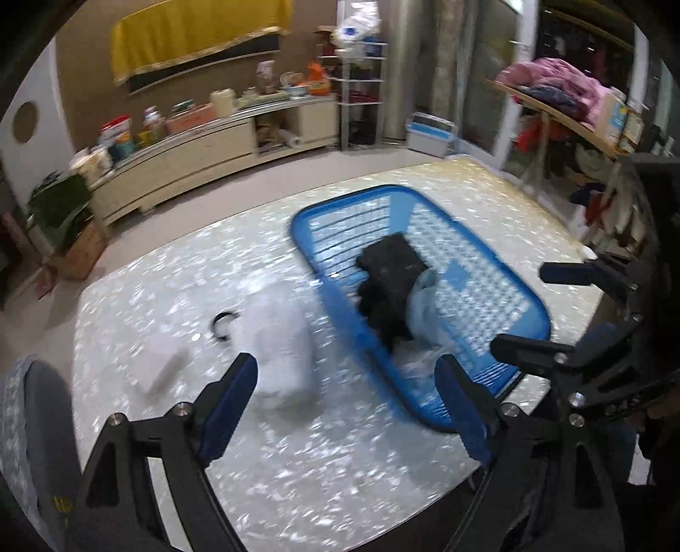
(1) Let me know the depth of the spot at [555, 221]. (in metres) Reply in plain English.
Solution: The distance from the camera to the spot at [555, 221] comes out to 0.547 m.
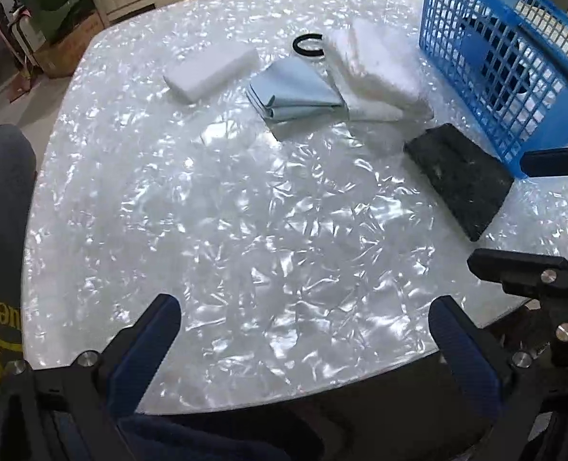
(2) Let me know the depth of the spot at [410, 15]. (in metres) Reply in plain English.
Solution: The distance from the camera to the spot at [410, 15] comes out to 0.328 m.
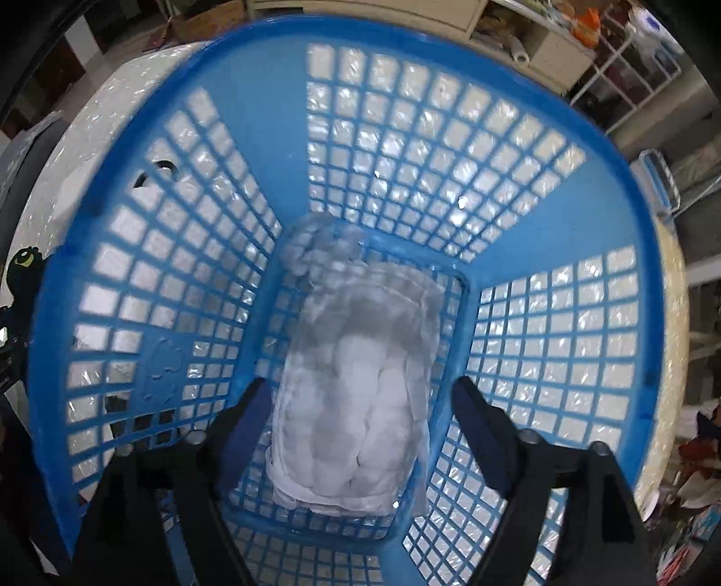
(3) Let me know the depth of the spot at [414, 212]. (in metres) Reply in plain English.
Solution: The distance from the camera to the spot at [414, 212] comes out to 0.141 m.
